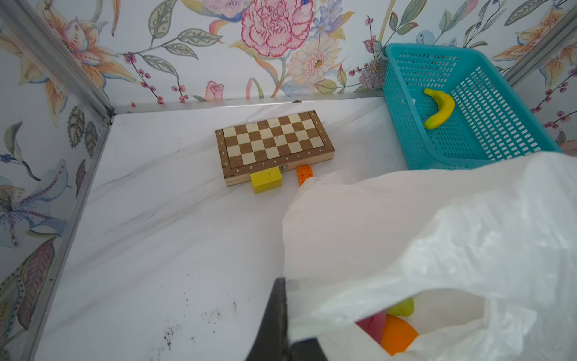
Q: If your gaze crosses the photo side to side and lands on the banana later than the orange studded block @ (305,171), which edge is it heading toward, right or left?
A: right
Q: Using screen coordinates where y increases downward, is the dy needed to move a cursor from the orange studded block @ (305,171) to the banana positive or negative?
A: negative
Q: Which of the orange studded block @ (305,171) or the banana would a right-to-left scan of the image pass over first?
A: the banana
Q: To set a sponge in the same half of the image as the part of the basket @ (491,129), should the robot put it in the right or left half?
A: right
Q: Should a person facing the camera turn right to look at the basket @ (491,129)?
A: no
